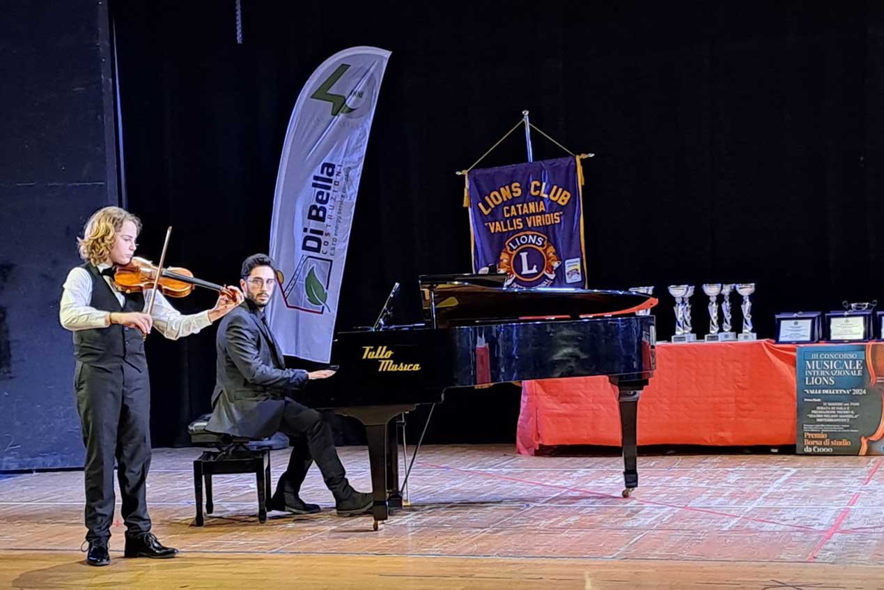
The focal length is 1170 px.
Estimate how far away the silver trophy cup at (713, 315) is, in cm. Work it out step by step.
Edge pixels: (711, 283), (711, 341)
Physical span ≈ 35.7 cm
Span in the image = 341 - 283 = 58 px
Distance from the camera = focal length × physical span / span in the image = 1170 × 35.7 / 58 = 720.2 cm
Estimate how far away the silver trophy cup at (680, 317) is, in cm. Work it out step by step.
Edge pixels: (681, 284), (682, 342)
Physical span ≈ 36.1 cm
Span in the image = √((682 - 681)² + (342 - 284)²) = 58 px
Distance from the camera = focal length × physical span / span in the image = 1170 × 36.1 / 58 = 728.2 cm
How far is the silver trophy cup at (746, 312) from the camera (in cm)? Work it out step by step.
Edge pixels: (745, 283), (746, 340)
Physical span ≈ 35.5 cm
Span in the image = √((746 - 745)² + (340 - 283)²) = 57 px
Distance from the camera = focal length × physical span / span in the image = 1170 × 35.5 / 57 = 728.7 cm
